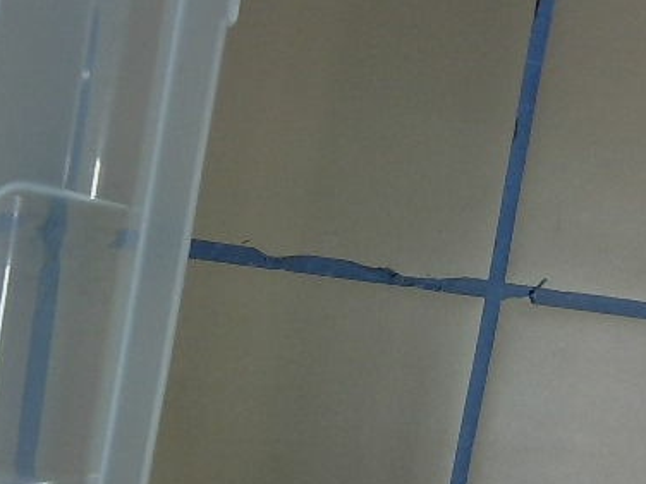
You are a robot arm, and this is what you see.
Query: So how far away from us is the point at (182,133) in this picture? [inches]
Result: approx. 15.8 in
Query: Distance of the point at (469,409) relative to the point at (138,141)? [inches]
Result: approx. 9.3 in
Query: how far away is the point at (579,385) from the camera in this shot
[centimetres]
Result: approx. 47.0 cm
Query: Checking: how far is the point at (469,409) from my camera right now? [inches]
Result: approx. 18.0 in
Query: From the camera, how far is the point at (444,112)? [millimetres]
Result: approx. 431 mm
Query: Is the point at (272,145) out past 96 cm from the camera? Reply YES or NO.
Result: NO
